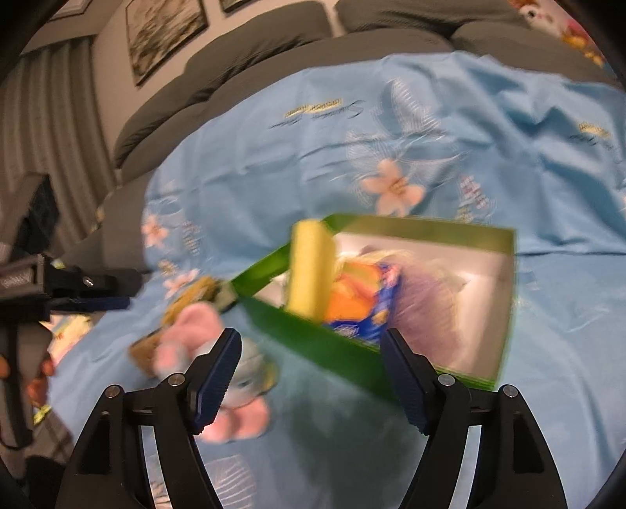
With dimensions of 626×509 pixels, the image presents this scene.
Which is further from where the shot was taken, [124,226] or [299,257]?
[124,226]

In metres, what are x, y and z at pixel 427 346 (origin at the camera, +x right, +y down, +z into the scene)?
(0.076, 0.052, 0.140)

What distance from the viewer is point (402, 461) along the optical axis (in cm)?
11.7

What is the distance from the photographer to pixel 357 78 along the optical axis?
30.1 centimetres

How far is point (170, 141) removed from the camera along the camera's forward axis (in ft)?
2.129

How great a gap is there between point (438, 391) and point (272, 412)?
0.164 m

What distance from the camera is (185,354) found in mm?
172

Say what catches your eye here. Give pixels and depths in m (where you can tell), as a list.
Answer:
- grey sofa (234, 51)
- elephant (234, 391): 0.174 m

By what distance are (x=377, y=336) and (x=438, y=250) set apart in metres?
0.179

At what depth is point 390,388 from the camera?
0.149m

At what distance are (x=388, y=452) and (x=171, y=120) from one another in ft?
3.325

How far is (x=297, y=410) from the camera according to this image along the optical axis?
179 mm

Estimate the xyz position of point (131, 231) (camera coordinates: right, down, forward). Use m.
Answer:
(-0.573, -0.117, 0.607)

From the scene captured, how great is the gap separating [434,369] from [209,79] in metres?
0.892

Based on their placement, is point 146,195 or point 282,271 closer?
point 282,271

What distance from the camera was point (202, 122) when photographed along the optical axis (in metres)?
0.579

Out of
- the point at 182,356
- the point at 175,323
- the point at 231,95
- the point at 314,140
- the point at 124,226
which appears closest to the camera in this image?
the point at 182,356

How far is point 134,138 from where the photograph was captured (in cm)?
72.3
